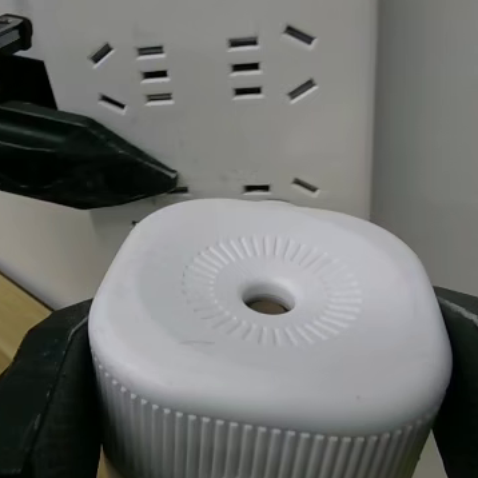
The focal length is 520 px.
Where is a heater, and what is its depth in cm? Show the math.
Pixel: (269, 362)
Edge pixels: (92, 355), (436, 415)
Span in pixels = sqrt((436 - 92)**2 + (415 - 355)**2) = 349 px
Real span ~ 4.9 cm
Depth = focal length * real span / span in pixels = 520 * 4.9 / 349 = 7.3 cm
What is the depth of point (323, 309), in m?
0.086
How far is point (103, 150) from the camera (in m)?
0.145
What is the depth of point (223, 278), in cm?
9.2
